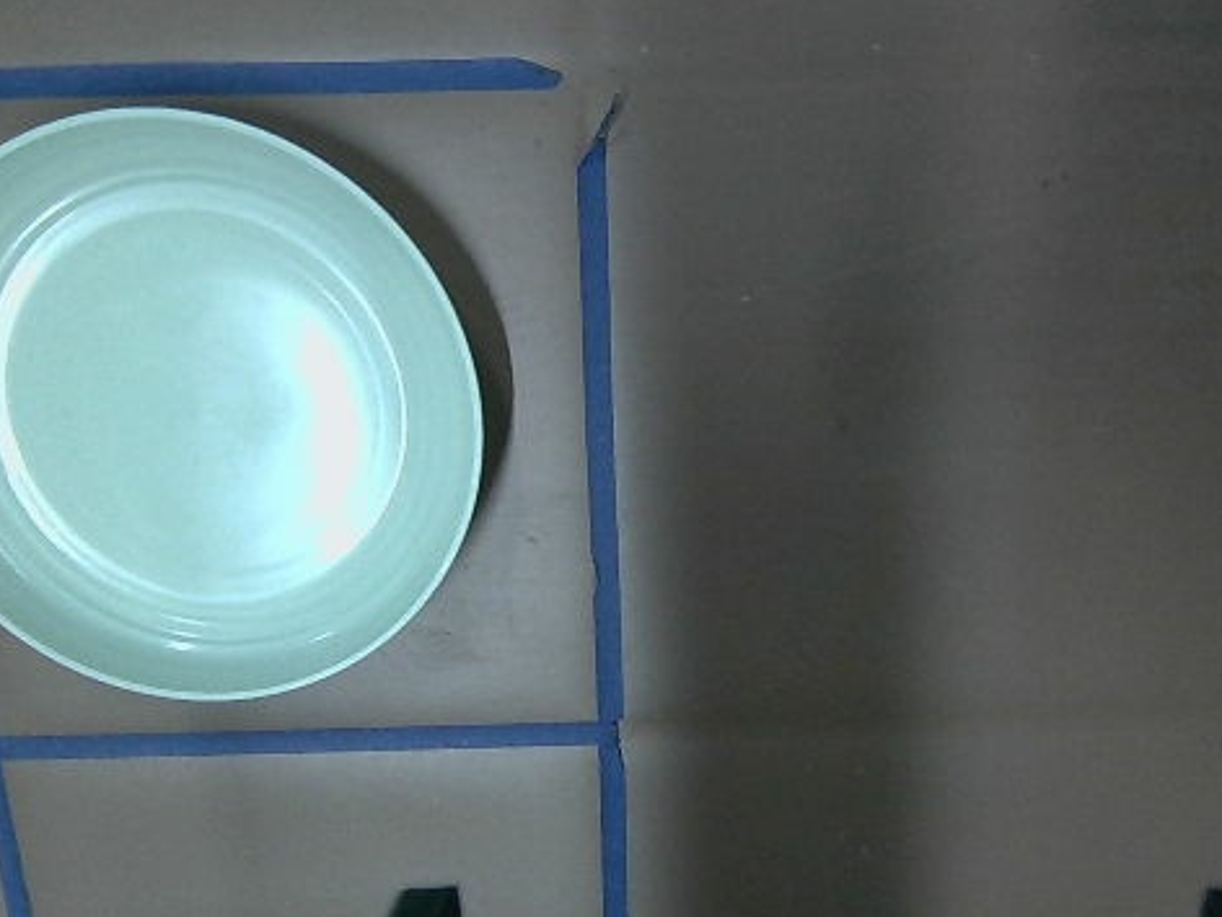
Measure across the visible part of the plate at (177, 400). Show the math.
Actual size ≈ 20.1 cm
Edges: (178, 110), (178, 695)
Apparent size = 695 - 110 = 585 px
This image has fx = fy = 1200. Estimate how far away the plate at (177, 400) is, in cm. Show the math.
Distance = focal length · actual size / apparent size = 1200 · 20.1 / 585 = 41.2 cm
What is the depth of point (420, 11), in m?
0.393
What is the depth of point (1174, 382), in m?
0.433
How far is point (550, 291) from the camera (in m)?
0.418
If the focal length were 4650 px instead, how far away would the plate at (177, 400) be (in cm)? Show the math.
Distance = focal length · actual size / apparent size = 4650 · 20.1 / 585 = 159.8 cm
